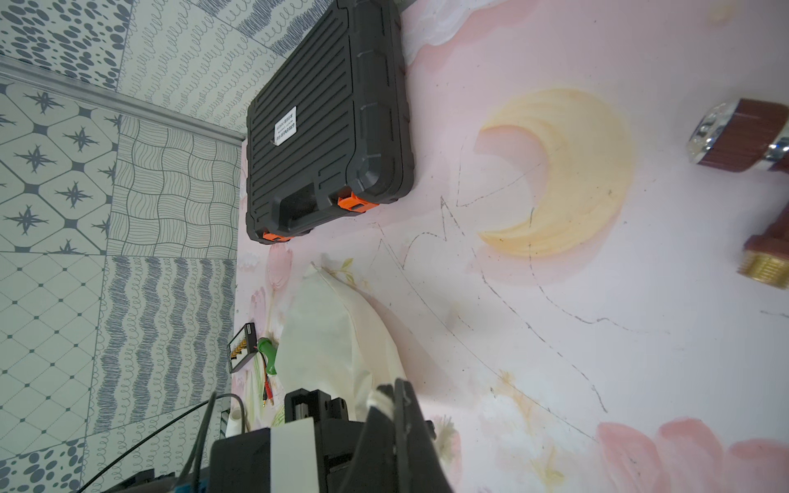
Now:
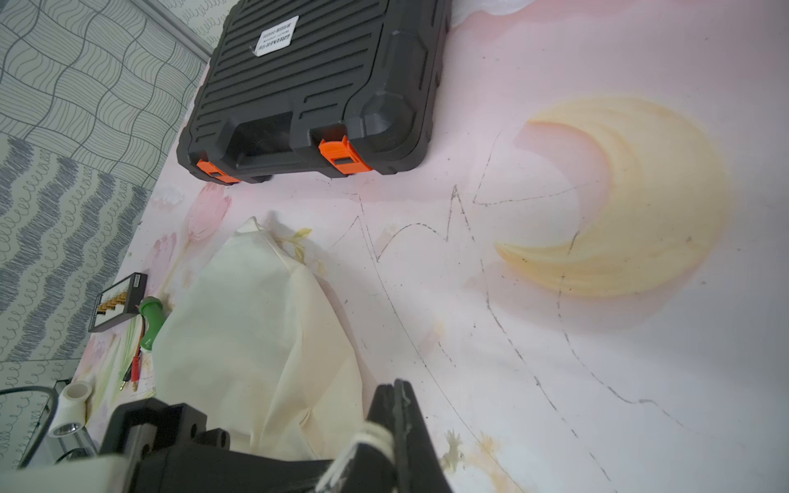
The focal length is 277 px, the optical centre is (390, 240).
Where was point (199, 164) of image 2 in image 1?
[264, 236]
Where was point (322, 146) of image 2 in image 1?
[339, 202]
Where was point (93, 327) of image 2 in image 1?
[231, 369]
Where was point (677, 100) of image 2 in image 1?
[583, 81]
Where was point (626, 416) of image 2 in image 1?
[590, 333]
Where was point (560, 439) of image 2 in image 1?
[551, 361]
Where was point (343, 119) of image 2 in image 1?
[347, 182]
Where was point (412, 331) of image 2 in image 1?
[439, 313]
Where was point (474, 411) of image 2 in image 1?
[492, 357]
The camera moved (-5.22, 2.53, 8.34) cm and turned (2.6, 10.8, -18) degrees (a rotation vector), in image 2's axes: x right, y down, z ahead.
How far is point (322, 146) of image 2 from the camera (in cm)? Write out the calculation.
Same point in image 1: (339, 202)
Lens distortion: small
With the camera's turn undone = (339, 202) rotated by (-2.6, -10.8, 18) degrees = (297, 190)
Shift in y = 190 - 146 = 44 px
Pixels from centre = 190 - 240 = -50 px
Depth = (focal length * move down - pixels from centre * move ahead) / shift = (277 * 2.53 - (-50) * 8.34) / 44 = (700.81 - (-417)) / 44 = 1117.81 / 44 = 25.4 cm
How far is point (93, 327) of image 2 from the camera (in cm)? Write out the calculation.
Same point in image 1: (231, 369)
Lens distortion: small, but non-square pixels can throw off triangulation
Depth ~ 50.4 cm
